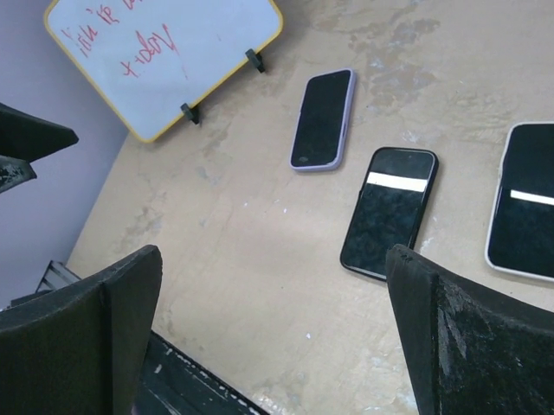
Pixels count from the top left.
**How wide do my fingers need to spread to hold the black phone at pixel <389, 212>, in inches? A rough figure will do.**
Looks like 3 in.

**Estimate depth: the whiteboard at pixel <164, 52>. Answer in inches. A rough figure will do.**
25 in, roughly.

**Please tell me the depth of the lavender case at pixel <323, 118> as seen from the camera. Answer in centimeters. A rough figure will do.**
Roughly 51 cm from the viewpoint.

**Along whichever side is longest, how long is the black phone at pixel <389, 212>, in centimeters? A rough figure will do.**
close to 15 cm

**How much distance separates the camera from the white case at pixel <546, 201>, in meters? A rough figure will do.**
The white case at pixel <546, 201> sits about 0.33 m away.

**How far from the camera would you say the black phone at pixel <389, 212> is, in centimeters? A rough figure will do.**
Maybe 41 cm.

